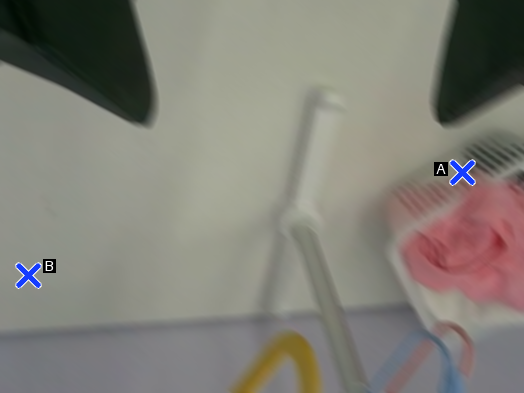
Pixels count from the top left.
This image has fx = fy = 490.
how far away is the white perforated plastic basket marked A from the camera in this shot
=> 61.9 cm
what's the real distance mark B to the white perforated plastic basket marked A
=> 55.2 cm
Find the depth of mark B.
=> 60.4 cm
